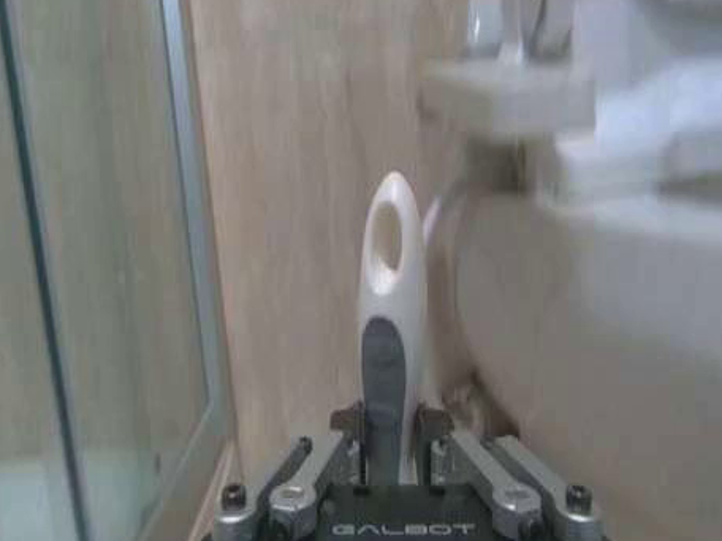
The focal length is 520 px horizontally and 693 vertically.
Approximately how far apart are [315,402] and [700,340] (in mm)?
571

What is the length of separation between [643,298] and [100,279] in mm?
497

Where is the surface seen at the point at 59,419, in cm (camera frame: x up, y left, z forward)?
(-9.3, 25.2, 43.4)

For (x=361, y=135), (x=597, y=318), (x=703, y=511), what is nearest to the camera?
(x=703, y=511)

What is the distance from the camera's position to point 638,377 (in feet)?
1.082

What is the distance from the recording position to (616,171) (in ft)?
1.369

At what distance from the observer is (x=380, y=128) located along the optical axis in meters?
0.768

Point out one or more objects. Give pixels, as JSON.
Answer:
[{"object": "toilet brush", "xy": [388, 307]}]

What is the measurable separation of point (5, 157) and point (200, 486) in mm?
420

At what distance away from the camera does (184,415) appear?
2.329ft

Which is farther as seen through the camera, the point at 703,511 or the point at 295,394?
the point at 295,394

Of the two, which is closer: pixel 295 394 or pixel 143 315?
pixel 143 315

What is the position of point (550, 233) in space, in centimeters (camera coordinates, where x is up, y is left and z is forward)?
(2.3, -15.5, 42.2)

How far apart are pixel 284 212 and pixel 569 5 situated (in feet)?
1.507

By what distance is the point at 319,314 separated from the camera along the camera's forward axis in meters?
0.772

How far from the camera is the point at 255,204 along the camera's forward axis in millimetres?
767

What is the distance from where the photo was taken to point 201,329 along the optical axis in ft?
2.421

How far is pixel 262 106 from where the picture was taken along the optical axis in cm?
76.3
